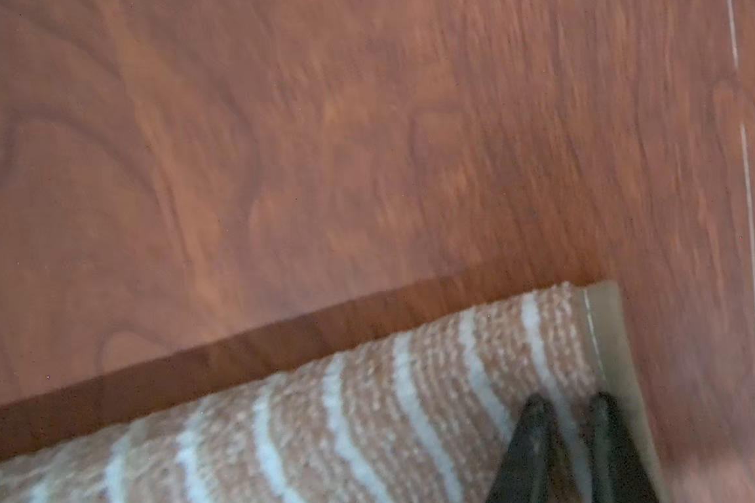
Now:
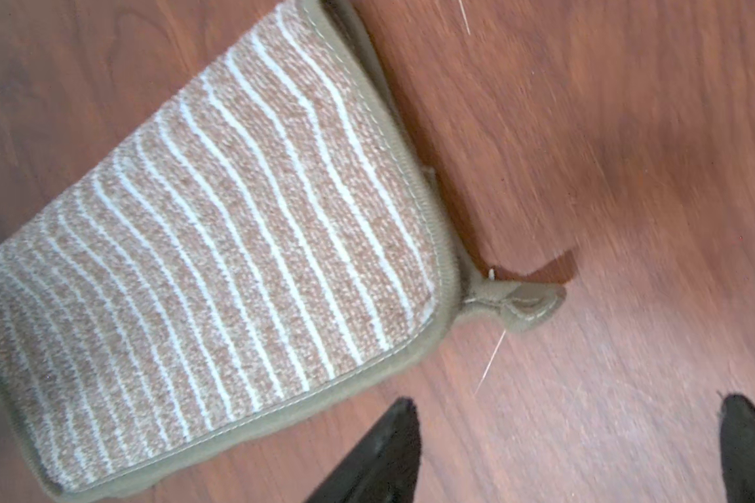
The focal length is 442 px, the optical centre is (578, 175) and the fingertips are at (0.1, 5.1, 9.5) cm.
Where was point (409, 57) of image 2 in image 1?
[656, 350]
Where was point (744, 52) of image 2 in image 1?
out of view
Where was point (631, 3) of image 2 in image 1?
out of view
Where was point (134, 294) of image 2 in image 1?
out of view
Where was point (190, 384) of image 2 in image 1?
out of view
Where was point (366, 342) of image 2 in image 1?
out of view
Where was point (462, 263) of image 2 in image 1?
out of view
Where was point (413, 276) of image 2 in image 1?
out of view
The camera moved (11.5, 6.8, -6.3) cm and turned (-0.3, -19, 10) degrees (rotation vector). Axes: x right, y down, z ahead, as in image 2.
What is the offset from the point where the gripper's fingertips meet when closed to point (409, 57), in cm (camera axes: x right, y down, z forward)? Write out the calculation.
Same point in image 1: (656, 350)
Lens distortion: small
Corrected for the turn = (656, 350) rotated by (0.3, 19, -10) degrees = (857, 339)
Parallax in x = 857 − 409 = 448 px
Pixels from centre = 857 − 578 = 279 px
Depth = (focal length × move right − pixels from centre × move ahead) ÷ parallax = (442 × 11.5 − 279 × (-6.3)) ÷ 448 = (5083 − (-1757.7)) ÷ 448 = 6840.7 ÷ 448 = 15.3 cm
Right of the camera ≈ -5.8 cm
Down from the camera ≈ -3.8 cm
From the fingertips = (right, down, depth) − fingertips = (-5.8, -3.8, 15.3) − (0.1, 5.1, 9.5) = (-5.9, -8.9, 5.8) cm
Would the fingertips close on that exact spot? no
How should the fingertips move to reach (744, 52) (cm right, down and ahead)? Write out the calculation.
Same point in image 1: out of view, so can't triangulate
Depth ≈ 12.4 cm
Right of the camera ≈ 4.7 cm
Down from the camera ≈ -3.2 cm
From the fingertips = (right, down, depth) − fingertips = (4.7, -3.2, 12.4) − (0.1, 5.1, 9.5) = (4.6, -8.3, 2.9) cm
Would the fingertips close on that exact spot? no
